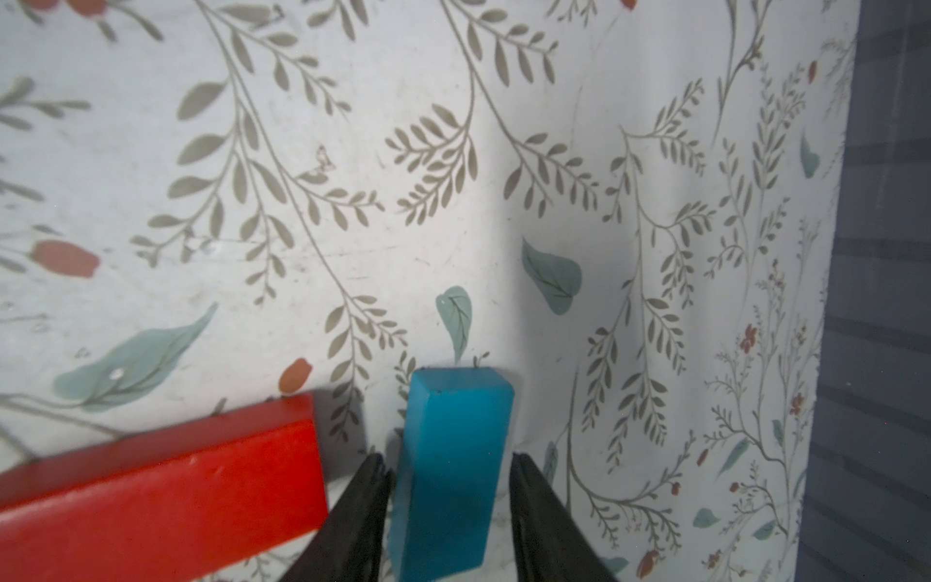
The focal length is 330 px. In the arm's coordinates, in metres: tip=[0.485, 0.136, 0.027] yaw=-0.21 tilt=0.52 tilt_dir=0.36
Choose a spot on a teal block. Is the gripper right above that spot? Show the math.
Teal block: at (455, 444)
Where the gripper would land: (452, 469)
Offset right in the image ≈ 0.001 m
Offset up in the image ≈ 0.007 m
Image right, in the arm's axes = (cos(yaw), sin(yaw)) = (cos(-0.21), sin(-0.21)) = (0.978, -0.208)
Image up, in the arm's axes = (-sin(yaw), cos(yaw)) = (0.208, 0.978)
Move = offset right · image right + offset up · image up = 0.001 · (0.978, -0.208) + 0.007 · (0.208, 0.978) = (0.002, 0.007) m
Goal = tip + move = (0.485, 0.136) + (0.002, 0.007) = (0.487, 0.143) m
Distance to move = √(0.002² + 0.007²) = 0.007 m
Lined up (within 0.02 m)? 0.007 < 0.02, so yes
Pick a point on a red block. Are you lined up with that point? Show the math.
Red block: at (162, 497)
Where the gripper would land: (452, 469)
Offset right in the image ≈ -0.066 m
Offset up in the image ≈ 0.013 m, after correcting for the viewing angle (in raw pixels, the point is below the landing spot)
Image right, in the arm's axes = (cos(yaw), sin(yaw)) = (cos(-0.21), sin(-0.21)) = (0.978, -0.208)
Image up, in the arm's axes = (-sin(yaw), cos(yaw)) = (0.208, 0.978)
Move = offset right · image right + offset up · image up = -0.066 · (0.978, -0.208) + 0.013 · (0.208, 0.978) = (-0.062, 0.026) m
Goal = tip + move = (0.485, 0.136) + (-0.062, 0.026) = (0.423, 0.162) m
Distance to move = √((-0.062)² + 0.026²) = 0.067 m
Lined up (within 0.02 m)? 0.067 ≥ 0.02, so no
